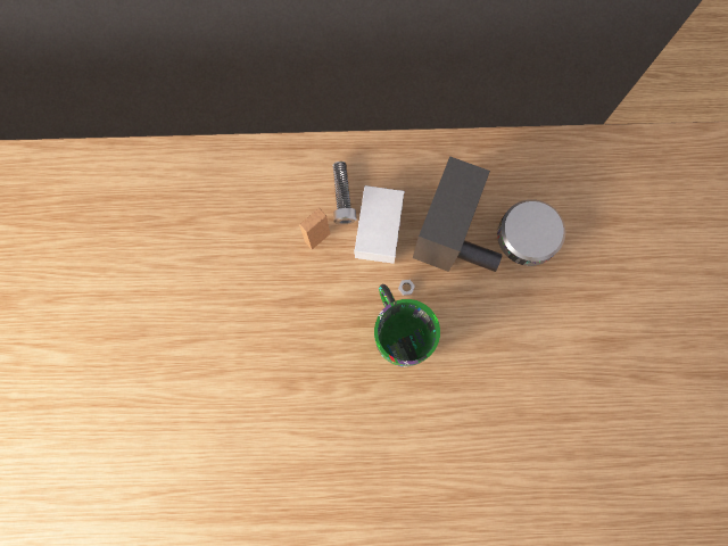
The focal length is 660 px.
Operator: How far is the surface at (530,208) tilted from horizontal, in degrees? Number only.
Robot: 0
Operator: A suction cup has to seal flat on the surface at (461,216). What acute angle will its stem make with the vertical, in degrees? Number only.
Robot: 0
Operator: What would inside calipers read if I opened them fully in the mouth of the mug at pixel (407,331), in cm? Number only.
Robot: 7.0
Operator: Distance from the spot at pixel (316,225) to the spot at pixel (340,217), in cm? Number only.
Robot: 6.1
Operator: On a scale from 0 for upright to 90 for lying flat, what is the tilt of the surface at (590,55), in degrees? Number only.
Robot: 0
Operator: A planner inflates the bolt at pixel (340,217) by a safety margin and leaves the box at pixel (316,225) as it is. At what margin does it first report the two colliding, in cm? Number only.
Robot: 1.3
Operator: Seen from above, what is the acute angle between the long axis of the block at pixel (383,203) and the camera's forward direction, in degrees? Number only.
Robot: 9
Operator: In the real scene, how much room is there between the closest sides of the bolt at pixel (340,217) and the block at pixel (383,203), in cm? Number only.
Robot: 0.5
